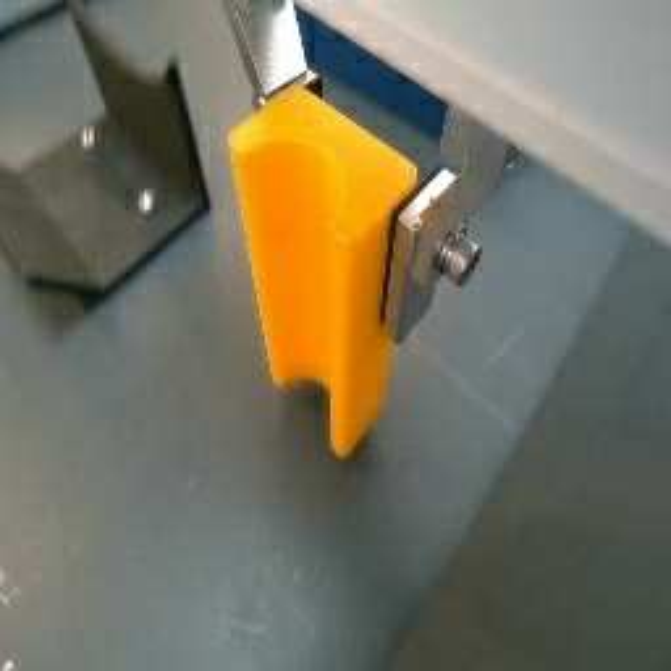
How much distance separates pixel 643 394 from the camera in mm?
159

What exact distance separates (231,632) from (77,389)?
0.408 feet

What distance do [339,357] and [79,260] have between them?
0.601ft

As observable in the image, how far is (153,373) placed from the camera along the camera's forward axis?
0.214m

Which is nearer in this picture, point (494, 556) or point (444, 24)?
point (444, 24)

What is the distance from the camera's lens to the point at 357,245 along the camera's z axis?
0.352 ft

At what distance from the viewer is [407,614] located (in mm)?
162

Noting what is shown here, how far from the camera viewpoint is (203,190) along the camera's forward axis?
0.256m

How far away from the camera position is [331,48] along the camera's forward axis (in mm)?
320

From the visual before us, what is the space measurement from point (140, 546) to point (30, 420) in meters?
0.082

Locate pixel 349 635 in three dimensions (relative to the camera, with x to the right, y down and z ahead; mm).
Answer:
(9, 88, 159)

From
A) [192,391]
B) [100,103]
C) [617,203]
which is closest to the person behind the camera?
[617,203]

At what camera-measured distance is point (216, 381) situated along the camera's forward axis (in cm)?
21.1

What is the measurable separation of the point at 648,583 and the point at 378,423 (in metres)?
0.109

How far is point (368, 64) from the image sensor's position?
0.304m

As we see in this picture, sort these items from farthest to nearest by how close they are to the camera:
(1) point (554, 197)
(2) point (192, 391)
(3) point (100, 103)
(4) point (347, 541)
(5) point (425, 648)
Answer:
(3) point (100, 103) > (1) point (554, 197) > (2) point (192, 391) > (4) point (347, 541) > (5) point (425, 648)

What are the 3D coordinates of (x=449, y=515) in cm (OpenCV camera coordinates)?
(5.3, 5.9, 17.9)

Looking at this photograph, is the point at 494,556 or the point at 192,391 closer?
the point at 494,556

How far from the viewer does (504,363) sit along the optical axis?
21.2 centimetres

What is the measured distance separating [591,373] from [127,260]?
24.9 centimetres

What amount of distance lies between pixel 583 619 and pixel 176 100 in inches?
9.53

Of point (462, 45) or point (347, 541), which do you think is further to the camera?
point (347, 541)

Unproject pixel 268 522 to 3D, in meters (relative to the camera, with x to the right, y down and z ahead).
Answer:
(-0.026, 0.062, 0.179)
